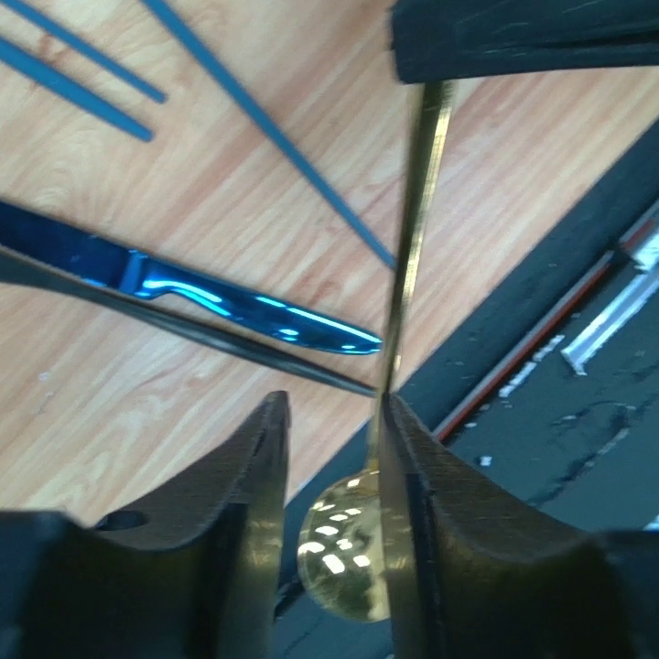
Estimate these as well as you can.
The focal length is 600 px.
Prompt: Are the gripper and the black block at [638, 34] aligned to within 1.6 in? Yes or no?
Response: no

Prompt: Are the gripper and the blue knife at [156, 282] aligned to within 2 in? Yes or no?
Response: no

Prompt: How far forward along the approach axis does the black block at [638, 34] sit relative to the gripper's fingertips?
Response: about 1.0 cm

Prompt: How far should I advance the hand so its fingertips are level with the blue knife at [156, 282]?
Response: about 9.8 cm

